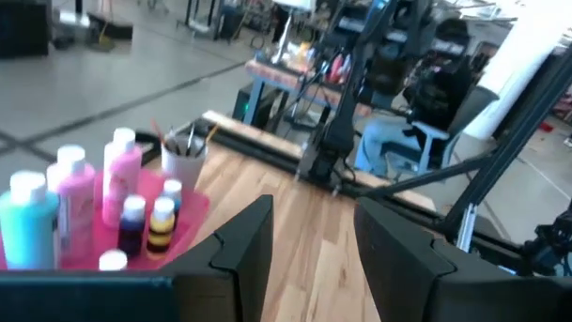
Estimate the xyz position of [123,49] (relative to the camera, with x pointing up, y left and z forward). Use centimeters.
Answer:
(145.9, 212.1, 395.3)

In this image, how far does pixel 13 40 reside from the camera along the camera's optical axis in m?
2.748

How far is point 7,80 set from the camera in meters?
2.441

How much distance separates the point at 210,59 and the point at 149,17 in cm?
183.7

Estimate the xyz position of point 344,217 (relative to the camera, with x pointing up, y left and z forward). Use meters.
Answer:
(-0.134, -0.139, 0.724)

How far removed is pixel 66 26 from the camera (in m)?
3.544

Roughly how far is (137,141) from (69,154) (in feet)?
1.029

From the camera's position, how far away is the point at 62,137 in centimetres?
202.6

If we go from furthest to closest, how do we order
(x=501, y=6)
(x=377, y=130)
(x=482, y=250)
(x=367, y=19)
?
(x=501, y=6) > (x=377, y=130) > (x=482, y=250) > (x=367, y=19)

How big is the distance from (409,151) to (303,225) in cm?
147.4

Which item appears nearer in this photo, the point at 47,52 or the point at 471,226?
the point at 471,226

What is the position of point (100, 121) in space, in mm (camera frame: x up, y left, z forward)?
(306, 1441, 2346)

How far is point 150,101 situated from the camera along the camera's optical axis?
291.1 centimetres

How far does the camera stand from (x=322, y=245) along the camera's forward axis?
0.613 meters

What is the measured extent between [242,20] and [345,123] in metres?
5.997

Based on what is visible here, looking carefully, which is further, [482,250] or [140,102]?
[140,102]

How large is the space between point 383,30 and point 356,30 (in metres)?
0.051

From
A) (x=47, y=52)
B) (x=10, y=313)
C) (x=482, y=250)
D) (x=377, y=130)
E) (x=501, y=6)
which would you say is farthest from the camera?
(x=501, y=6)

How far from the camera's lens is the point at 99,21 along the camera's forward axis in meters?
3.983

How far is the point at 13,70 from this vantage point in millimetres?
2603

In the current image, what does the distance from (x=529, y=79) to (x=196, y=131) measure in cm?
579.7

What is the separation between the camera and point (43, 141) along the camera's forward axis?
1936 mm

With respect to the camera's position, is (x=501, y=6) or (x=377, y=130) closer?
(x=377, y=130)
